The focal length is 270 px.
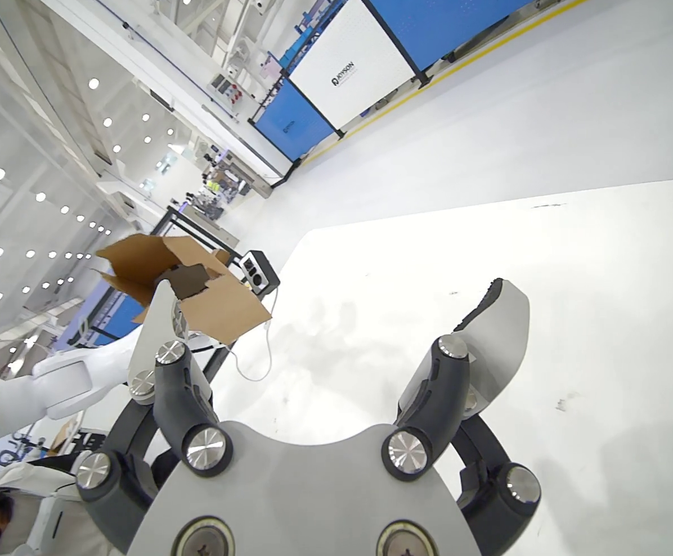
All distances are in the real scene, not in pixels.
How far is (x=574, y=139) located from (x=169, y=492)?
1.620 m

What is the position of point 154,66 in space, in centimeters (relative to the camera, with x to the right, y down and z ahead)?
(-215.1, -248.4, 278.3)

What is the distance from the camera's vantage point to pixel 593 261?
0.258m

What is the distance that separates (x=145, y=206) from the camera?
4.765 m

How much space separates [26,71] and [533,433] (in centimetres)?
506.3

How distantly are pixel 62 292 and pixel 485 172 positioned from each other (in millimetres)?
6651

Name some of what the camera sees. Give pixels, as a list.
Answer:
- carton [231, 307]
- cable [268, 344]

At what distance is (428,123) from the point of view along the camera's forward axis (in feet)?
7.091

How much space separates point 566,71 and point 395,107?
6.309 ft

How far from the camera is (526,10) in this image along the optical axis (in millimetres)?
1843

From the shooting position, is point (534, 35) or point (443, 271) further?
point (534, 35)

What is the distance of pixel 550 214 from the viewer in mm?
316

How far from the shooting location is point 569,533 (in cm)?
17.6

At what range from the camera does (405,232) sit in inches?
19.81

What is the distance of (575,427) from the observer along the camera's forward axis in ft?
0.681

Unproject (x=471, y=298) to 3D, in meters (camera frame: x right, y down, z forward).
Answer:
(0.160, 0.026, 0.335)

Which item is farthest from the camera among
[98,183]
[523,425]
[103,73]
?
[98,183]

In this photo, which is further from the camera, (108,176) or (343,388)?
(108,176)
